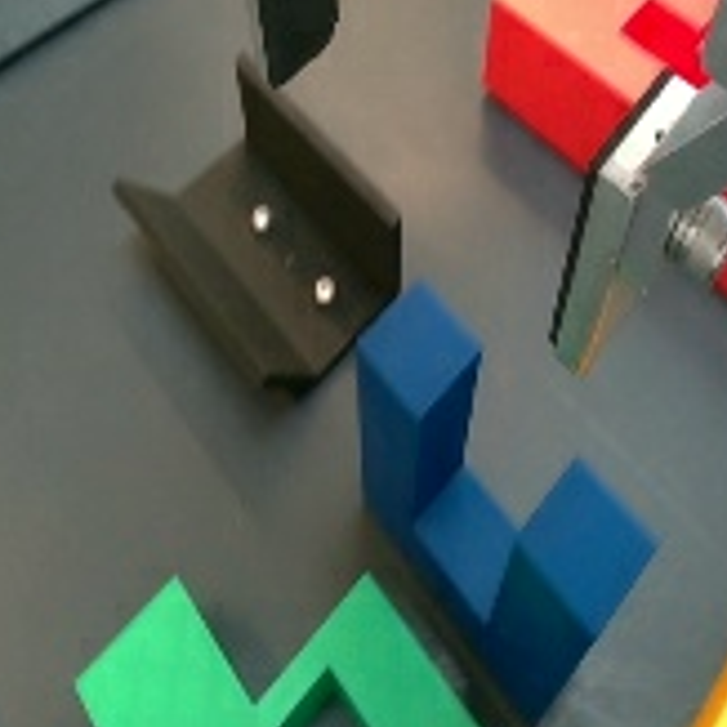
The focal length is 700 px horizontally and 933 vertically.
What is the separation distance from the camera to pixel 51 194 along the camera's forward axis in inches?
15.54

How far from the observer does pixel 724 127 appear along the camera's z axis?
90mm

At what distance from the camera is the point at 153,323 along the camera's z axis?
1.174 ft

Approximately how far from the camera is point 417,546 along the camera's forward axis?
0.282 metres

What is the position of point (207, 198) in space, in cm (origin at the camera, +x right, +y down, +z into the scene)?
(-8.5, -6.8, 38.1)

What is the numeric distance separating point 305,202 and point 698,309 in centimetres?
20.9

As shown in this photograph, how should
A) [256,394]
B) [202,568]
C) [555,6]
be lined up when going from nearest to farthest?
1. [202,568]
2. [256,394]
3. [555,6]

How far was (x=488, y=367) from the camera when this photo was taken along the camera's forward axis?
0.341 meters

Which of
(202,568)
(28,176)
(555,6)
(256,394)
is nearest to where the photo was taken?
(202,568)

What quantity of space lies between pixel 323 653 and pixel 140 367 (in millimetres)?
151

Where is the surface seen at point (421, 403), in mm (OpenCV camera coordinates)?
(19, 9, 221)

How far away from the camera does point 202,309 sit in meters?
0.318

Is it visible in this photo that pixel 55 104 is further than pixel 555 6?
Yes

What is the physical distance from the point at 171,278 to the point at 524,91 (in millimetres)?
212

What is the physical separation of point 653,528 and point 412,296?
0.150 m

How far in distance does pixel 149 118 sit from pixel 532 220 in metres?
0.231

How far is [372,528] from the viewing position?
0.311 meters

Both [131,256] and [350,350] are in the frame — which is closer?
[350,350]

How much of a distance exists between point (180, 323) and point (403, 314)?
0.532ft

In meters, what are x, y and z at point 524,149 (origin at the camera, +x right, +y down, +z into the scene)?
(0.094, -0.094, 0.398)

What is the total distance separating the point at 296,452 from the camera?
1.073 feet

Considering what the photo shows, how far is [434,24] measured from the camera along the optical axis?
0.444 meters

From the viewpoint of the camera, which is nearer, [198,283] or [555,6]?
[198,283]
